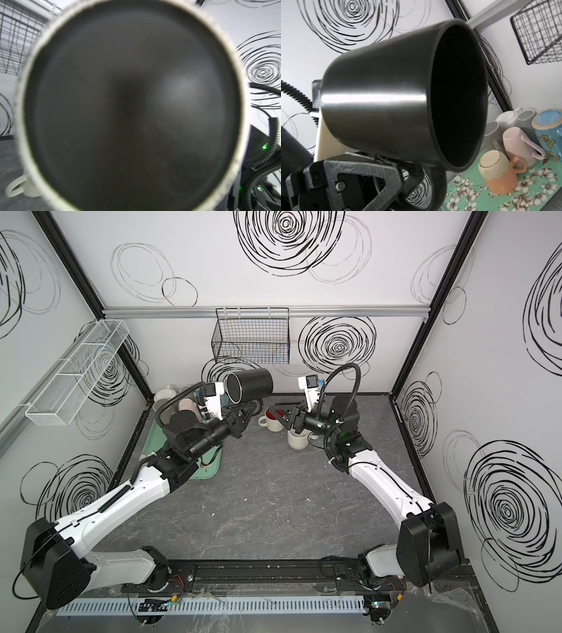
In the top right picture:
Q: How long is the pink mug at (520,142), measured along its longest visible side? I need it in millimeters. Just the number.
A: 121
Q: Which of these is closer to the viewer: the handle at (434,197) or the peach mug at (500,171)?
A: handle
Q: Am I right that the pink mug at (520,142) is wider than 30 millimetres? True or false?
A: true
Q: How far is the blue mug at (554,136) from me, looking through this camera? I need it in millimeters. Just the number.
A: 472
